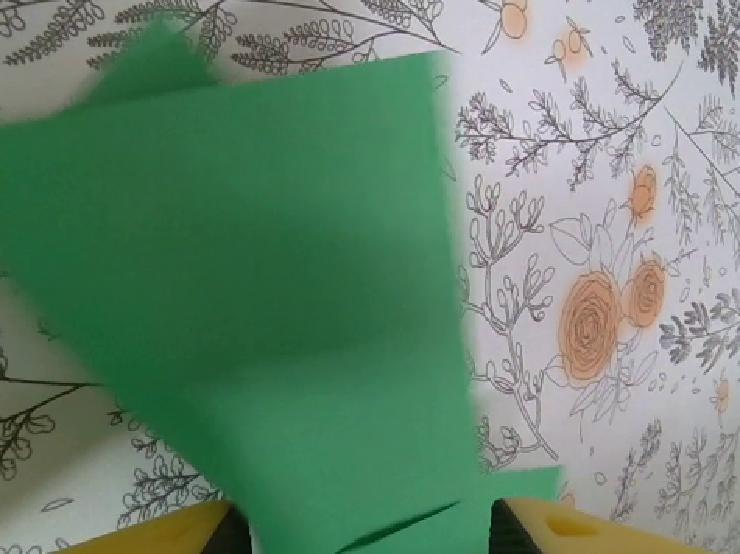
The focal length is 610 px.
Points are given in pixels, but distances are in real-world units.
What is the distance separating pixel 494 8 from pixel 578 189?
0.07 m

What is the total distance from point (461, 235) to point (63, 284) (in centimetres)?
10.0

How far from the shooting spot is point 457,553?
0.539 ft

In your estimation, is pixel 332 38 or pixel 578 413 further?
pixel 578 413

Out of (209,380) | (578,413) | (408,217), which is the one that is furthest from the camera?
(578,413)

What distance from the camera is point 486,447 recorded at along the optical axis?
179 millimetres

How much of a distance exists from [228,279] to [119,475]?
0.04m

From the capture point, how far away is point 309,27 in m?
0.13

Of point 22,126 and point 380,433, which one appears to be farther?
point 380,433

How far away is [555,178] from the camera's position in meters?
0.19

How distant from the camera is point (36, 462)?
10.0cm

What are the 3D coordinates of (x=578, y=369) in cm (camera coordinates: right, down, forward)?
(7.2, 3.2, 20.9)

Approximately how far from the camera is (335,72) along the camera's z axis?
0.12 m

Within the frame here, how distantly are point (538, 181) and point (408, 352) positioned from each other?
7.3 centimetres

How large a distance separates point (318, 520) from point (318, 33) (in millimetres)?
107

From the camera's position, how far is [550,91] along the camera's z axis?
18.3 centimetres

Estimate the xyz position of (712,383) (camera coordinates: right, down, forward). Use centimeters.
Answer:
(16.4, 5.1, 29.0)

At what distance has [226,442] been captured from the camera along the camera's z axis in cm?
12.1

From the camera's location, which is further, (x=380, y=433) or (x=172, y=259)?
(x=380, y=433)

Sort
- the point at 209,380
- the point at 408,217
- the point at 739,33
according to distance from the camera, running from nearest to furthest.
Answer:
the point at 209,380 < the point at 408,217 < the point at 739,33

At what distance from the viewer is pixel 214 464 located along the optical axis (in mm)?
121

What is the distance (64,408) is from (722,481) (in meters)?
0.33

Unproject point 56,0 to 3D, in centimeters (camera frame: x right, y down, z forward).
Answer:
(-5.0, -4.4, 9.7)
